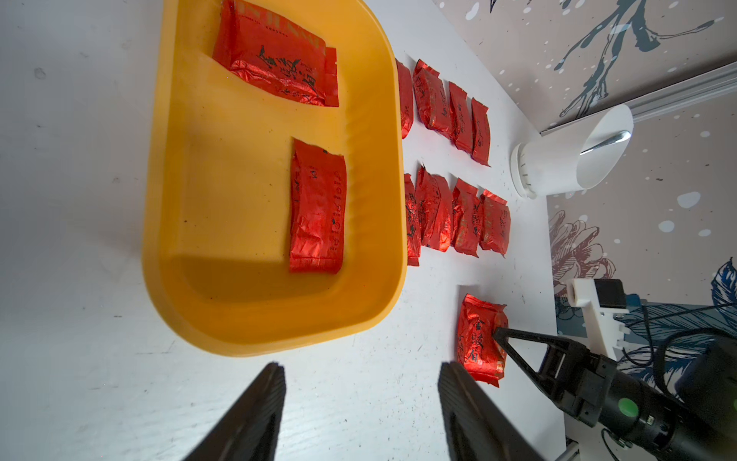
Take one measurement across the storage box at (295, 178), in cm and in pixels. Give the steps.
Physical size ≈ 16.4 cm
Opposite edges: (147, 178), (402, 178)
Size in the image = 402 − 147 = 255 px
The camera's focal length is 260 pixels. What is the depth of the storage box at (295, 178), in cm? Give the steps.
Depth = focal length × physical size / size in the image = 260 × 16.4 / 255 = 16.7 cm
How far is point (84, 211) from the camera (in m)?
0.14
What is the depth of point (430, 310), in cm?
31.9
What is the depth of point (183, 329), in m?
0.11
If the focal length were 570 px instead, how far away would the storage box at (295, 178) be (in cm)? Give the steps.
Depth = focal length × physical size / size in the image = 570 × 16.4 / 255 = 36.7 cm
